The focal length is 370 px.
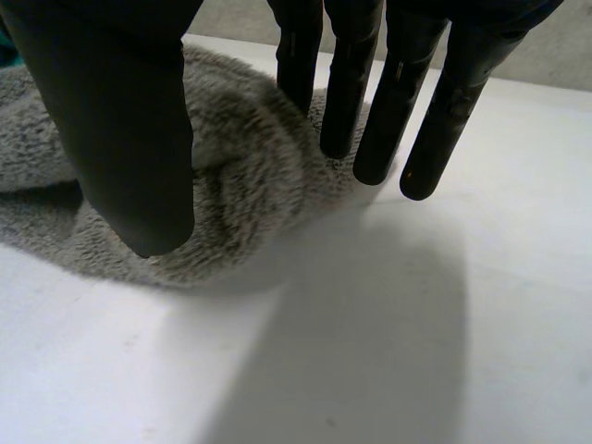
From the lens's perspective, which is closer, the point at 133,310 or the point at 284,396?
the point at 284,396

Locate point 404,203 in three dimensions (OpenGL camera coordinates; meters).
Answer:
(0.066, 0.009, -0.216)

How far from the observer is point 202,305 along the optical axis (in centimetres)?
14.4

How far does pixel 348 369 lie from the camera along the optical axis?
123mm

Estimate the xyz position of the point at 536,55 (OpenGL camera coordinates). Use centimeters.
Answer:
(37.7, 25.3, -56.0)

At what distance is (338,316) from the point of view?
0.142 metres

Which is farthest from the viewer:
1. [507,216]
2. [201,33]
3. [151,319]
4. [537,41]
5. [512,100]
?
[201,33]

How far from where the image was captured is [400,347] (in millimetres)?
132

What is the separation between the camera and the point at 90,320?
135 millimetres

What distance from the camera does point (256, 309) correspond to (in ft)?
0.471

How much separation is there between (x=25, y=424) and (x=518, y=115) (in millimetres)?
470

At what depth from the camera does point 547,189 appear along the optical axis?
24.7cm

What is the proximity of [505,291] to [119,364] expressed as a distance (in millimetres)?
157

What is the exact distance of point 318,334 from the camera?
5.30 inches

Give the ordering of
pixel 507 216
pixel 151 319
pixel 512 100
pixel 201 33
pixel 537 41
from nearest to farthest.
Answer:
pixel 151 319, pixel 507 216, pixel 512 100, pixel 537 41, pixel 201 33

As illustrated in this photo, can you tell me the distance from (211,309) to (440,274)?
0.103 m

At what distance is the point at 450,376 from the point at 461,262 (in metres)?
0.066

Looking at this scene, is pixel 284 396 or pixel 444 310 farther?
pixel 444 310

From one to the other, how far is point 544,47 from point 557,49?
0.018 m

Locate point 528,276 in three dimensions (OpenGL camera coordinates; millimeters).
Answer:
(111, -27, -170)

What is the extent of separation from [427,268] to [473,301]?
0.024m

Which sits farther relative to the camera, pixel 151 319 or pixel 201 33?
pixel 201 33

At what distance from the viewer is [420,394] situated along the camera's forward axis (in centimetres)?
11.7
